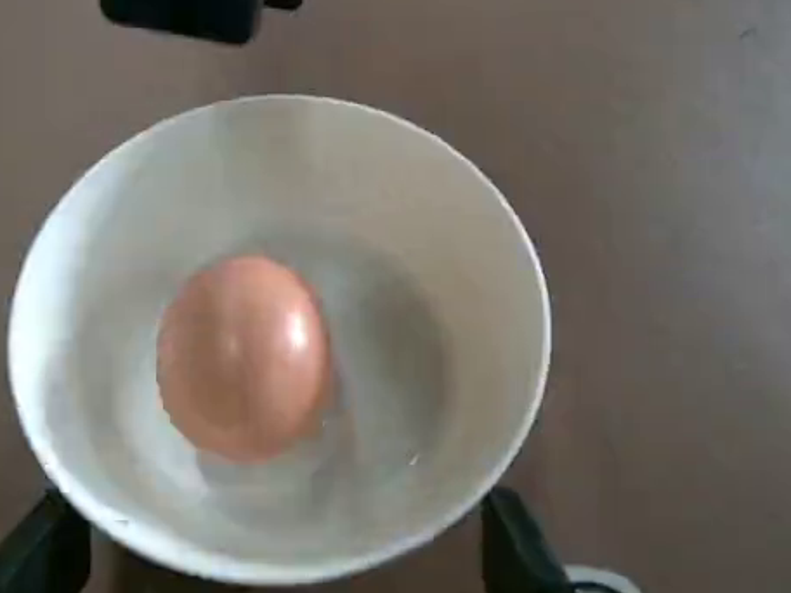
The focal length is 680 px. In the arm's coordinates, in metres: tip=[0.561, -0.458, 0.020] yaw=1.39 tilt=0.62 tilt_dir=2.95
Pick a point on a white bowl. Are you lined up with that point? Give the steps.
White bowl: pixel (464, 228)
Spot straight below the gripper: (292, 507)
Gap right in the image ≈ 0.043 m
Gap up in the image ≈ 0.063 m
Image right, in the arm's axes = (cos(yaw), sin(yaw)) = (cos(1.39), sin(1.39)) = (0.180, 0.984)
Image up, in the arm's axes = (-sin(yaw), cos(yaw)) = (-0.984, 0.180)
Move = gap right * image right + gap up * image up = 0.043 * (0.180, 0.984) + 0.063 * (-0.984, 0.180) = (-0.054, 0.054) m
New position = tip + move = (0.561, -0.458) + (-0.054, 0.054) = (0.507, -0.404) m
Length of the move = sqrt((-0.054)^2 + 0.054^2) = 0.076 m
Lined up (within 0.02 m)? 0.076 >= 0.02, so no
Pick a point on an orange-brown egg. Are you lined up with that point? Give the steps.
Orange-brown egg: pixel (243, 359)
Spot straight below the gripper: (292, 507)
Gap right in the image ≈ -0.010 m
Gap up in the image ≈ 0.026 m
Image right, in the arm's axes = (cos(yaw), sin(yaw)) = (cos(1.39), sin(1.39)) = (0.180, 0.984)
Image up, in the arm's axes = (-sin(yaw), cos(yaw)) = (-0.984, 0.180)
Move = gap right * image right + gap up * image up = -0.010 * (0.180, 0.984) + 0.026 * (-0.984, 0.180) = (-0.027, -0.005) m
New position = tip + move = (0.561, -0.458) + (-0.027, -0.005) = (0.534, -0.463) m
Length of the move = sqrt((-0.027)^2 + (-0.005)^2) = 0.027 m
Lined up (within 0.02 m)? 0.027 >= 0.02, so no
